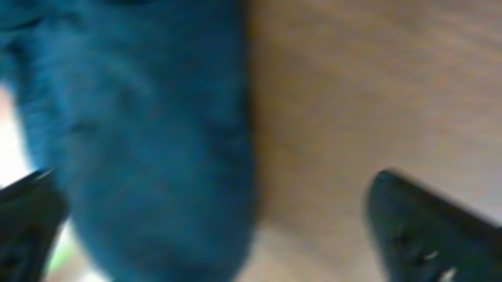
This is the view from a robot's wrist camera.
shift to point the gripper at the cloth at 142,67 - left 35 millimeters; up 15 millimeters
